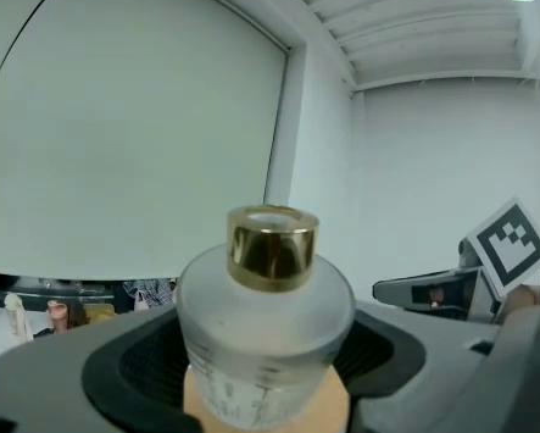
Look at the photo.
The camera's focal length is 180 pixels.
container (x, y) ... (261,320)
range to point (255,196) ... 128cm
